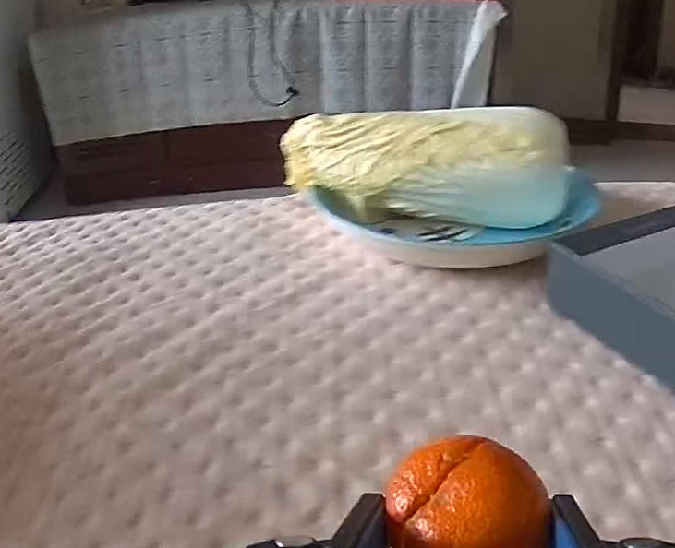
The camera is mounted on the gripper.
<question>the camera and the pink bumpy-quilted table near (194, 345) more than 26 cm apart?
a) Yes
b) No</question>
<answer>a) Yes</answer>
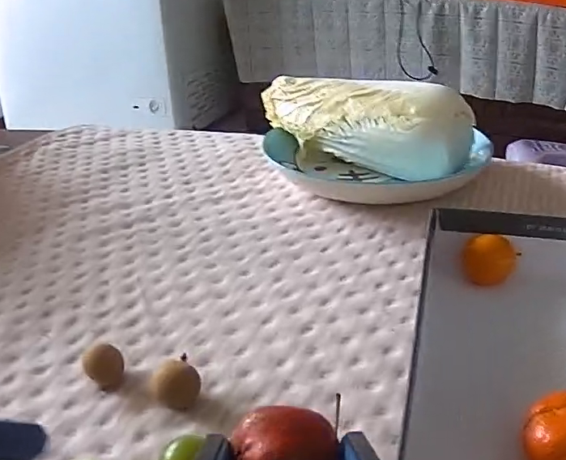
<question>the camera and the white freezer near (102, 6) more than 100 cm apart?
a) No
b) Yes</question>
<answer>b) Yes</answer>
